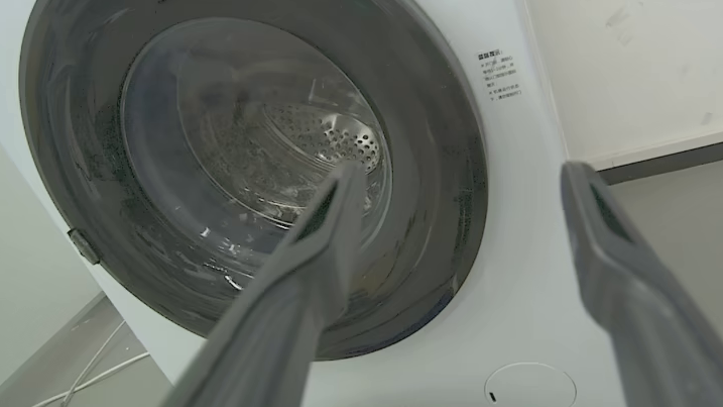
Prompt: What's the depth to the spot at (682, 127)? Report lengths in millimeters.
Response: 953mm, roughly.

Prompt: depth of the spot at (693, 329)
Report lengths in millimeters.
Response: Roughly 66mm from the viewpoint.

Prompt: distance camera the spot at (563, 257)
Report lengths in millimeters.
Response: 509mm or so.

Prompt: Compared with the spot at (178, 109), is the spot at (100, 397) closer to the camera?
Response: no

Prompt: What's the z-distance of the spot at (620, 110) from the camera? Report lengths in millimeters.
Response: It's about 975mm away.

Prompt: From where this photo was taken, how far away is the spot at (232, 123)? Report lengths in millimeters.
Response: 588mm or so.

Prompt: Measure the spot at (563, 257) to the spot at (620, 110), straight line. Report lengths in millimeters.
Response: They're about 627mm apart.

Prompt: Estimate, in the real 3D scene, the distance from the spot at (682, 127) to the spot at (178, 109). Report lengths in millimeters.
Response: approx 949mm

